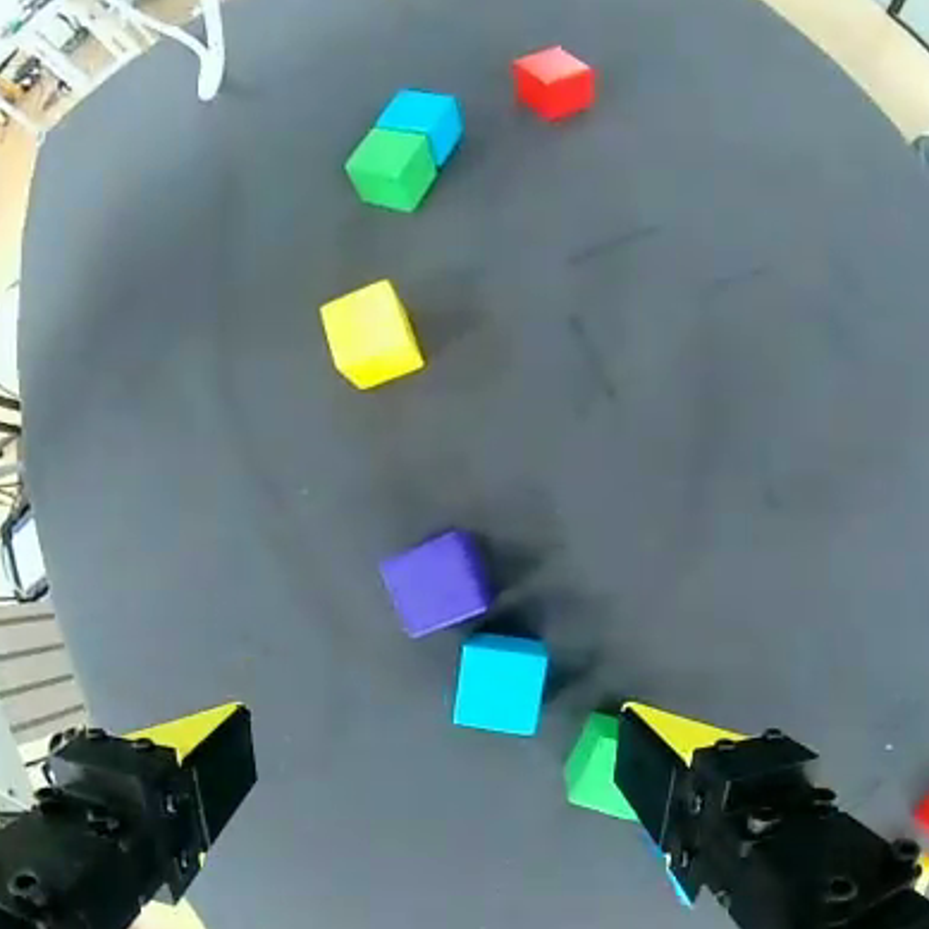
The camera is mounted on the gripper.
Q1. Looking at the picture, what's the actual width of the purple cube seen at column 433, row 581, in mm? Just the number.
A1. 34

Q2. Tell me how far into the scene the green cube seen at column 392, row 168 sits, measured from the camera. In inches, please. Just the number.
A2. 7.2

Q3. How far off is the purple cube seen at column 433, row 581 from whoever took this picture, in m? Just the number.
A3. 0.175

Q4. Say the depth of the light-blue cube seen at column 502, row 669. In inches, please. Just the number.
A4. 6.7

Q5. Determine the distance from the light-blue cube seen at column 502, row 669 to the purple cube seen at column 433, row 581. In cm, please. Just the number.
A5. 3.9

